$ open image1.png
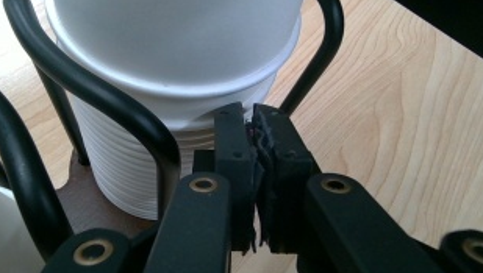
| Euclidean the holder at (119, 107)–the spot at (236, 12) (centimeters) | 3.5 |
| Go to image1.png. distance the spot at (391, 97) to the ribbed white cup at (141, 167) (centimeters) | 23.0 |
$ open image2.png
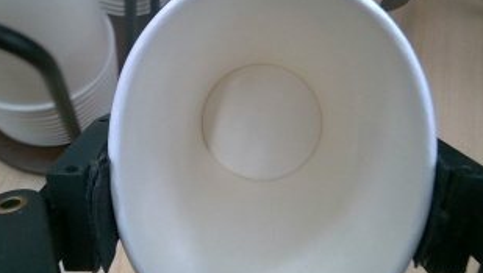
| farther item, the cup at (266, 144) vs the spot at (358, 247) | cup at (266, 144) |
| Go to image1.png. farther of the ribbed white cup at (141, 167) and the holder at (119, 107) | ribbed white cup |
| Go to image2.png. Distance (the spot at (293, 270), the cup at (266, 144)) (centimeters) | 6.1 |
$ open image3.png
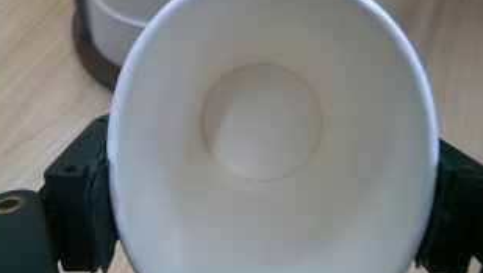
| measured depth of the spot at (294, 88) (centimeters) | 12.6 |
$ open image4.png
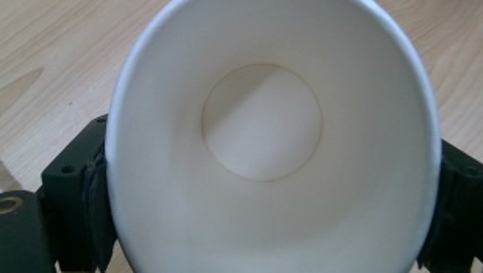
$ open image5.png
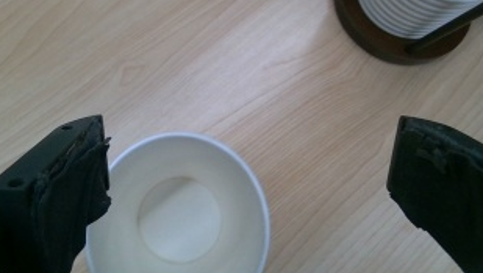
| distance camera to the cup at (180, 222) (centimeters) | 22.0 |
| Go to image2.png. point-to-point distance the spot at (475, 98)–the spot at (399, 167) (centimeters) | 28.5 |
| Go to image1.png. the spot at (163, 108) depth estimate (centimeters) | 8.5 |
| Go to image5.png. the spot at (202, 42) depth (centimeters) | 24.7 |
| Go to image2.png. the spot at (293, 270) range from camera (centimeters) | 9.0 |
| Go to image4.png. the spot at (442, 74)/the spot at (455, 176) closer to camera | spot at (455, 176) |
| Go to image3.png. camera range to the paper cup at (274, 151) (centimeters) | 13.8 |
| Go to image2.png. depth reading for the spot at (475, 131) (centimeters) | 29.7 |
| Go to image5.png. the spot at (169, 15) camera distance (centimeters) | 24.8 |
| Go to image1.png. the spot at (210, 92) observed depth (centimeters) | 8.2 |
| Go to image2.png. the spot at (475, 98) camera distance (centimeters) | 31.1 |
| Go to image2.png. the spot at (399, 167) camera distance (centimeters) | 8.4 |
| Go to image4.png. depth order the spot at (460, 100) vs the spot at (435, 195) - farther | spot at (460, 100) |
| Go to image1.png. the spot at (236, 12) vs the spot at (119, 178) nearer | spot at (236, 12) |
